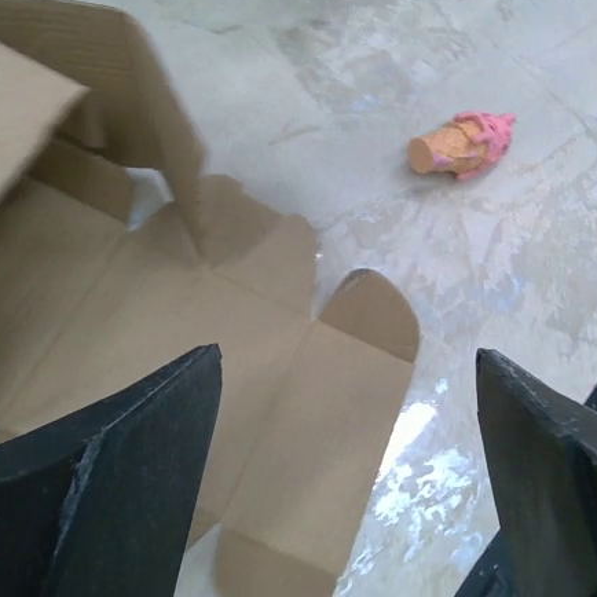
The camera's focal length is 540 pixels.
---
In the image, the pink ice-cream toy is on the right.
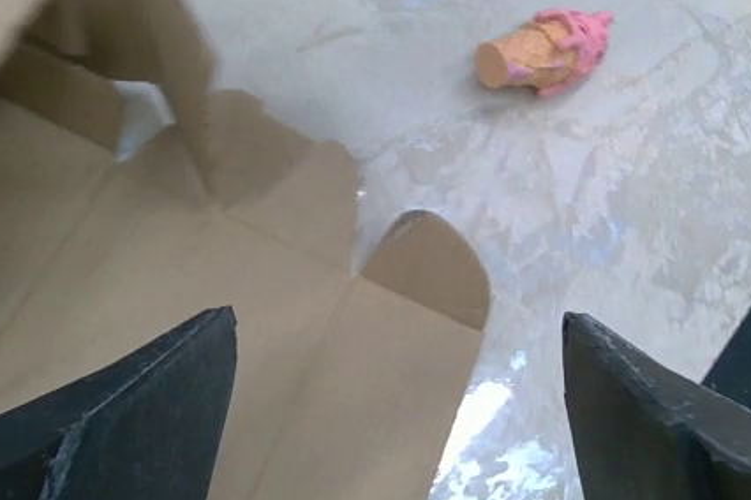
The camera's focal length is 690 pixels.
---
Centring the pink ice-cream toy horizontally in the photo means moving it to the left.
